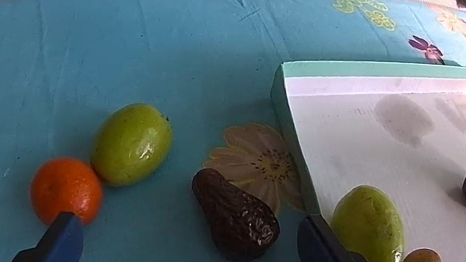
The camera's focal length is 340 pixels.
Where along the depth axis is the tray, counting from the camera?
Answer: Roughly 222 millimetres
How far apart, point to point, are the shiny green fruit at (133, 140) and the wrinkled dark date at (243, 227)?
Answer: Roughly 71 millimetres
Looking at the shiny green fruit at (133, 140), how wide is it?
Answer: Roughly 48 millimetres
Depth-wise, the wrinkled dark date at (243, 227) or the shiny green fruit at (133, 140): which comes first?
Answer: The wrinkled dark date
